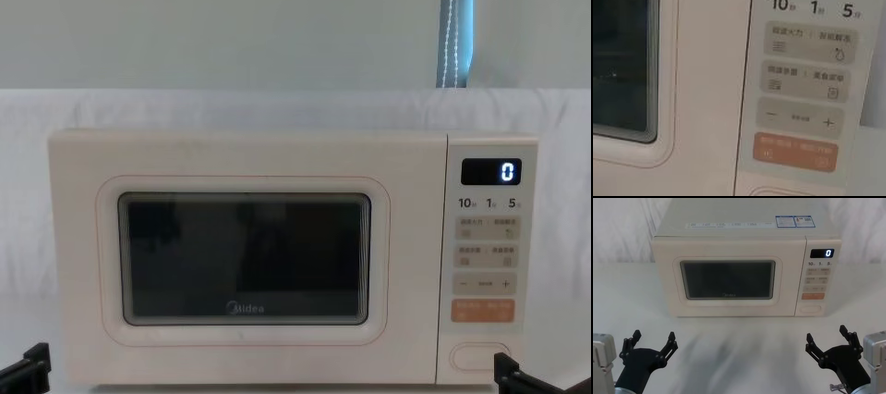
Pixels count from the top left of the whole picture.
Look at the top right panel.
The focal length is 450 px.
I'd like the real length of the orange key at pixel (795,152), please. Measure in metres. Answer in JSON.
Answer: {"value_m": 0.058}
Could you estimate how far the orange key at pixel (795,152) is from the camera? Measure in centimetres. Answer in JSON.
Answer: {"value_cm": 31.9}
